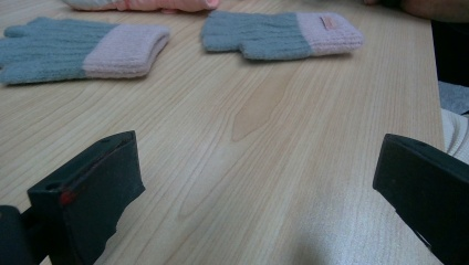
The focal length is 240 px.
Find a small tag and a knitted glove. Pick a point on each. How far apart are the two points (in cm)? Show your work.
Small tag: at (330, 22), depth ≈ 24.9 cm
Knitted glove: at (287, 35), depth ≈ 23.9 cm
Difference across the image ≈ 5.1 cm
Depth difference = 24.9 - 23.9 = 1.0 cm
Distance = √(difference across the image² + depth difference²) = √(5.1² + 1.0²) = 5.2 cm
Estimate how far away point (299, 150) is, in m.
0.16
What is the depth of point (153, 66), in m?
0.22
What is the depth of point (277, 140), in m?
0.16
